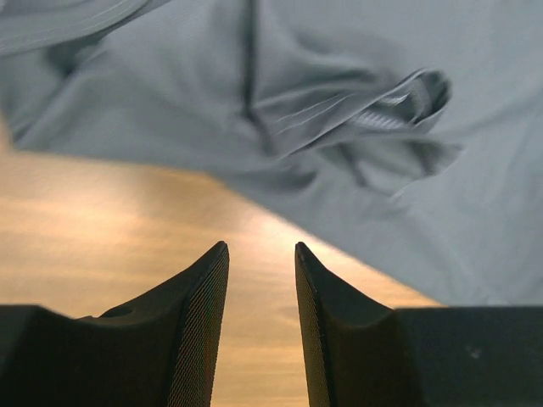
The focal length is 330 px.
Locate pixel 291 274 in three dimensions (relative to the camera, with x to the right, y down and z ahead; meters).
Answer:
(0.012, 0.045, 0.227)

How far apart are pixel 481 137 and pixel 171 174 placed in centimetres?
20.9

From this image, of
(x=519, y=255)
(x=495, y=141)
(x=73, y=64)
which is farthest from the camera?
(x=519, y=255)

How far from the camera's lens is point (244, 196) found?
0.657ft

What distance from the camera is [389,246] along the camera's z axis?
240 mm

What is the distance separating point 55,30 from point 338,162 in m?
0.161

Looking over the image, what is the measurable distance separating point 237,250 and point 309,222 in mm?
50

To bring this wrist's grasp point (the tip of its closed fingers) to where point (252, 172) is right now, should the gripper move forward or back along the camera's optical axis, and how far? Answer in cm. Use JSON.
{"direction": "forward", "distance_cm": 4.7}

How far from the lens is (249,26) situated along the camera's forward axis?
17.1cm

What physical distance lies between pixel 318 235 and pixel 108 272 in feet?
0.432

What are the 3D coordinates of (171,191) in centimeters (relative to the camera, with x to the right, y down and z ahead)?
(-5.8, -0.9, 18.8)

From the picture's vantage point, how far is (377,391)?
1.57 inches

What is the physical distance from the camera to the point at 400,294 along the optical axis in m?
0.258

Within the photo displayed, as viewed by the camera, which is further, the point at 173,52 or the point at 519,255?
the point at 519,255

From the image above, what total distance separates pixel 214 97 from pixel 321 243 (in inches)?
4.54

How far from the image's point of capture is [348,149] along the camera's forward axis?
199 mm

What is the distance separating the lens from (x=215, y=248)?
13.4 cm

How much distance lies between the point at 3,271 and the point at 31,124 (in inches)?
3.27

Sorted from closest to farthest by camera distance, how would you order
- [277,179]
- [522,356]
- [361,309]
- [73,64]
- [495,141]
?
[522,356] → [361,309] → [73,64] → [277,179] → [495,141]

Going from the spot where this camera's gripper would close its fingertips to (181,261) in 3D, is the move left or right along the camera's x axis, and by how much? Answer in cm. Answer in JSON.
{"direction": "left", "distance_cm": 5.0}

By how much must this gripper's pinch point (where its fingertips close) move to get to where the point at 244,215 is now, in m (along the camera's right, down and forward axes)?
(-0.011, -0.014, 0.055)

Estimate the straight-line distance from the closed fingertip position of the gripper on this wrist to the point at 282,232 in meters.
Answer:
0.066

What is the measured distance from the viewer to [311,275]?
0.100 meters

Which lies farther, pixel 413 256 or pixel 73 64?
pixel 413 256

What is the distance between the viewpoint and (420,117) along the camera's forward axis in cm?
19.1

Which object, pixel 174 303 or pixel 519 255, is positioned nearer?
pixel 174 303

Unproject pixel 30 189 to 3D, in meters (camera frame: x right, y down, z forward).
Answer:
(-0.125, -0.009, 0.170)
